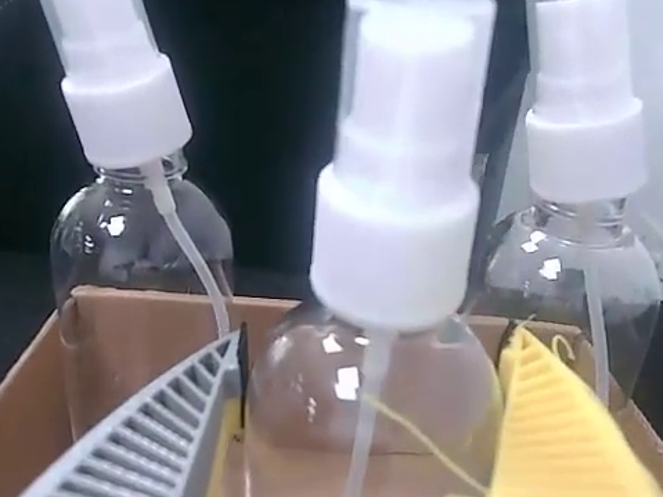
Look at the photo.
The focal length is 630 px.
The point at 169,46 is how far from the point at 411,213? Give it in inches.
Around 10.3 in, point to point.
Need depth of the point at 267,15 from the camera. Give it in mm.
317 mm, roughly.
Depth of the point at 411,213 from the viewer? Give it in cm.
Depth: 10.3 cm.
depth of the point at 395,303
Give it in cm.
I'd estimate 10.4 cm.
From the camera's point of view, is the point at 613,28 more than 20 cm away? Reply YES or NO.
NO
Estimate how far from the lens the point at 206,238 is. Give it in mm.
149 mm or so.
